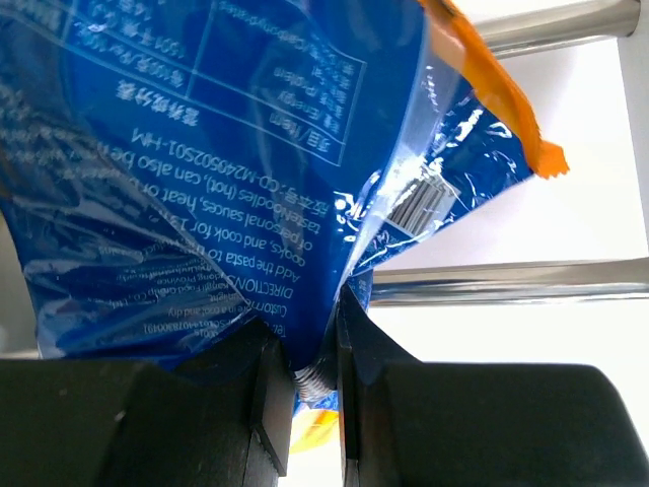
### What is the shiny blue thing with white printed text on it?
It is a plastic food package, apparently for pasta or noodles.

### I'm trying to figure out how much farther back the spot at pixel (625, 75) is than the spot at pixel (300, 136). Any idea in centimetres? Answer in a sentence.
Measured from the camera, the spot at pixel (625, 75) sits behind the spot at pixel (300, 136) by 16.3 centimetres.

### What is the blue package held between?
Two black gripper fingers

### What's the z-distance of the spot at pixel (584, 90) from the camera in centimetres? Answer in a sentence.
In this image, the depth of the spot at pixel (584, 90) is roughly 28.6 centimetres.

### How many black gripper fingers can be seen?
Two

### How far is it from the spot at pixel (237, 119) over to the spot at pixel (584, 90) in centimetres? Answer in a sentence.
As the crow flies, the spot at pixel (237, 119) to the spot at pixel (584, 90) is 29.3 centimetres.

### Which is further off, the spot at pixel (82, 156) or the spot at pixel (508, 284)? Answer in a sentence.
In terms of distance to the camera, between the spot at pixel (82, 156) and the spot at pixel (508, 284) the larger belongs to the spot at pixel (508, 284).

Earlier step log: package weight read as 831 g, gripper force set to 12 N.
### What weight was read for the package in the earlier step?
The package weight was read as 831 g.

